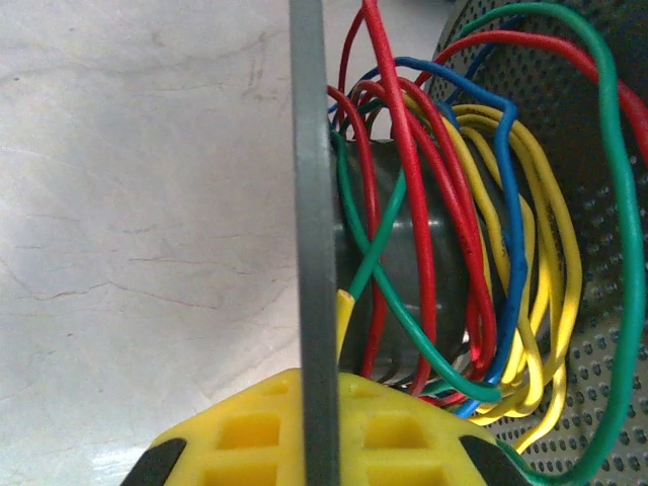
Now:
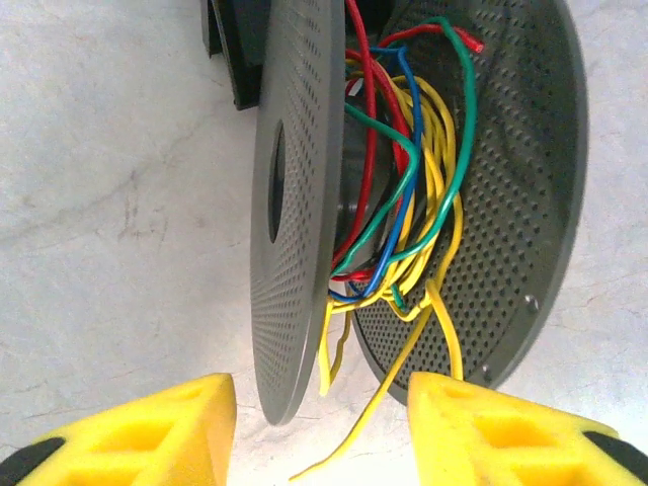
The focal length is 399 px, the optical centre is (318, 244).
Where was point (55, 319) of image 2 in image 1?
[170, 166]
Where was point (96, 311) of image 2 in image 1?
[211, 167]
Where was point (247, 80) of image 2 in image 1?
out of view
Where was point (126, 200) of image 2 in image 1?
[252, 61]
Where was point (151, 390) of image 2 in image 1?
[254, 257]
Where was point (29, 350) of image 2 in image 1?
[142, 192]
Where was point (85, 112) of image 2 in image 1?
out of view
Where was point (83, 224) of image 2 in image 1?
[208, 75]
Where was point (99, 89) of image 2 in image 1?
out of view
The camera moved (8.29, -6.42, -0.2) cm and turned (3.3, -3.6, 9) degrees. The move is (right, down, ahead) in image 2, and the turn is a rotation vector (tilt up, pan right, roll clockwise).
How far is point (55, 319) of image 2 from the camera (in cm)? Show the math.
Match in image 1: (170, 166)
Lens distortion: small
Corrected for the turn = (170, 166) rotated by (-3.3, 3.6, -9) degrees = (191, 212)
Disparity in x = 191 - 55 = 136 px
Pixels from centre = 191 - 318 = -127 px
Depth = (focal length * move right - pixels from centre * move ahead) / disparity = (399 * 8.29 - (-127) * (-0.2)) / 136 = (3307.71 - 25.4) / 136 = 3282.31 / 136 = 24.1 cm
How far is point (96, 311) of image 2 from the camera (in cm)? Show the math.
Match in image 1: (211, 167)
Lens distortion: small
Corrected for the turn = (211, 167) rotated by (-3.3, 3.6, -9) degrees = (229, 207)
Disparity in x = 229 - 96 = 133 px
Pixels from centre = 229 - 318 = -89 px
Depth = (focal length * move right - pixels from centre * move ahead) / disparity = (399 * 8.29 - (-89) * (-0.2)) / 133 = (3307.71 - 17.8) / 133 = 3289.91 / 133 = 24.7 cm
